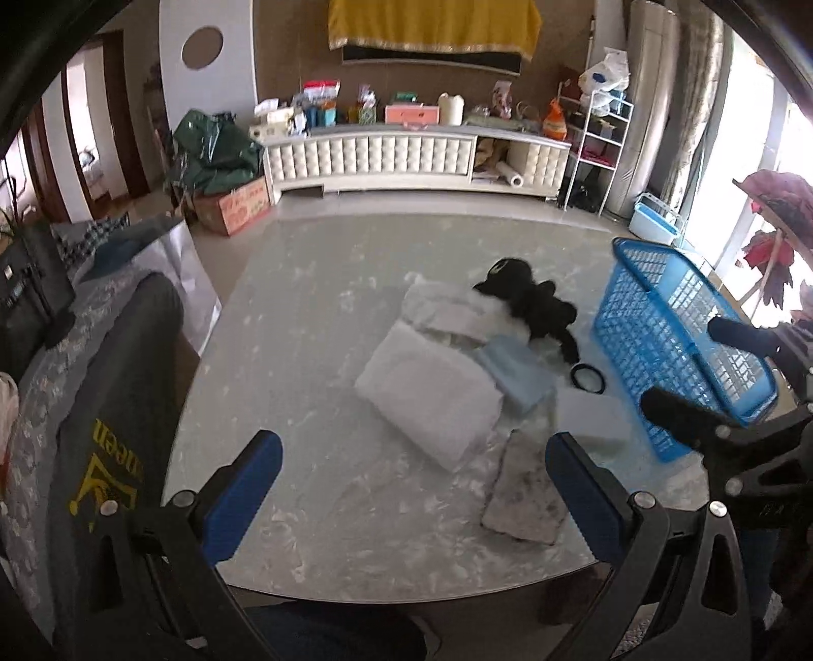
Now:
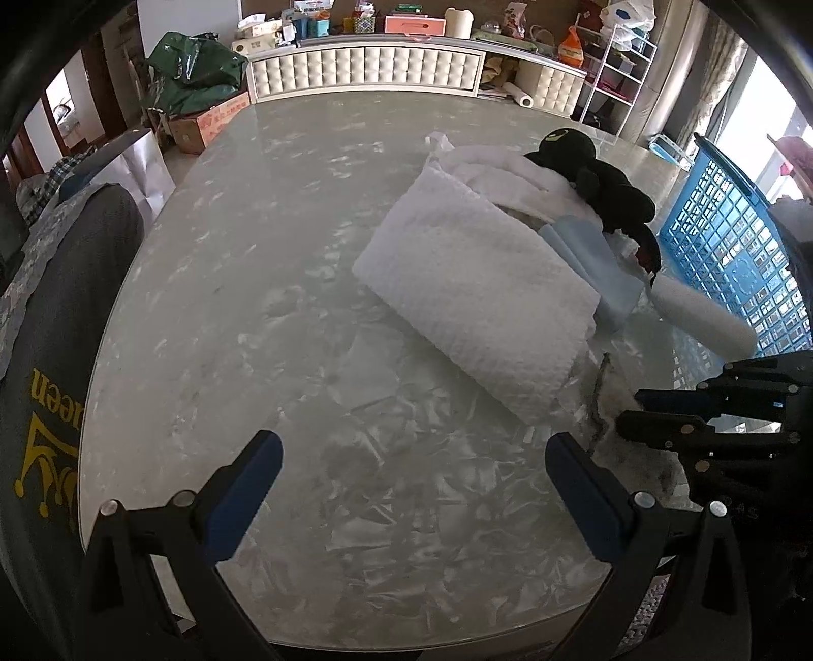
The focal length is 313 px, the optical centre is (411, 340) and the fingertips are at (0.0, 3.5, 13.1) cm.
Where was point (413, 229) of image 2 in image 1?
[388, 363]
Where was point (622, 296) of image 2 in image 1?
[533, 389]
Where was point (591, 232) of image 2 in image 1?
[515, 344]
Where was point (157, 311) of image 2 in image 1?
[226, 400]
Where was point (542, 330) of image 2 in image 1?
[457, 421]
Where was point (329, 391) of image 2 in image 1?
[341, 455]
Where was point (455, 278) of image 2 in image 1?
[411, 392]
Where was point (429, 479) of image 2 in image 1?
[395, 504]
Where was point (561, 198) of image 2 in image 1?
[496, 320]
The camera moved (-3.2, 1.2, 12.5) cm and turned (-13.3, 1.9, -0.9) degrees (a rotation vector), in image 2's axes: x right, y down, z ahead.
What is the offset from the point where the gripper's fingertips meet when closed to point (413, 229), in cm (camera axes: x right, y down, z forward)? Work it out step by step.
Match in image 1: (388, 363)
Lens distortion: too large to triangulate
Depth by eye: about 15.3 cm
Right of the camera: about 0.1 cm
Down from the camera: about -5.7 cm
From the fingertips = (right, down, depth) - fingertips = (0.1, -5.7, 15.3) - (0.0, 3.5, 13.1) = (0.1, -9.2, 2.2) cm
Between the fingers? no
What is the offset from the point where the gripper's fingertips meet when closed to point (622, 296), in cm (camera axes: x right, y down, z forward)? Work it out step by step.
Match in image 1: (533, 389)
Lens distortion: too large to triangulate
Depth by eye: about 18.2 cm
Right of the camera: about 14.9 cm
Down from the camera: about -3.1 cm
From the fingertips = (right, down, depth) - fingertips = (14.9, -3.1, 18.2) - (0.0, 3.5, 13.1) = (14.9, -6.6, 5.1) cm
Between the fingers? no
